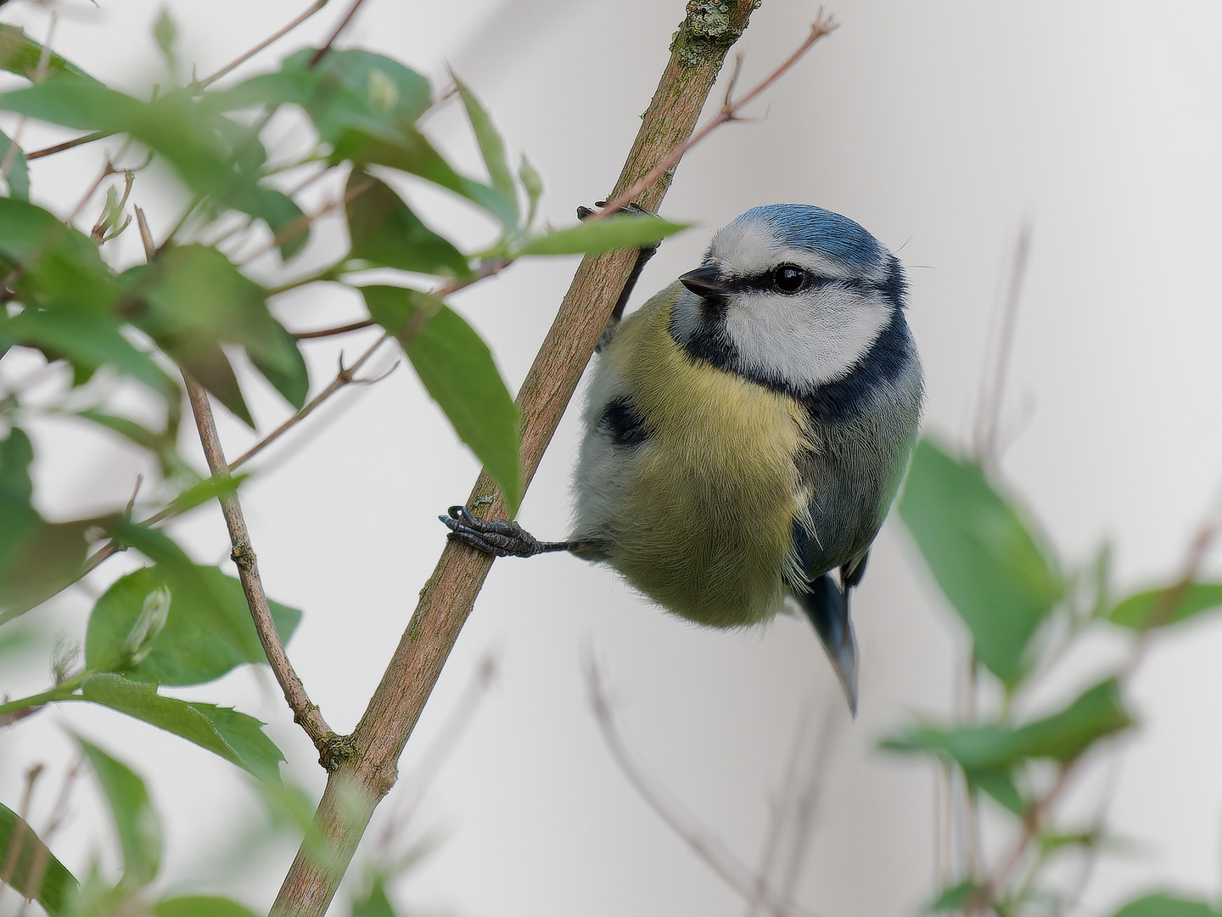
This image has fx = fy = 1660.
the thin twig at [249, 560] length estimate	76 mm.
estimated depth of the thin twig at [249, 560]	213 mm.
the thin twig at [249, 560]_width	3 mm.
